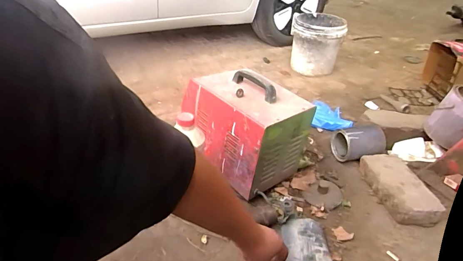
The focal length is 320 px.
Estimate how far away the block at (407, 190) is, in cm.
88.2
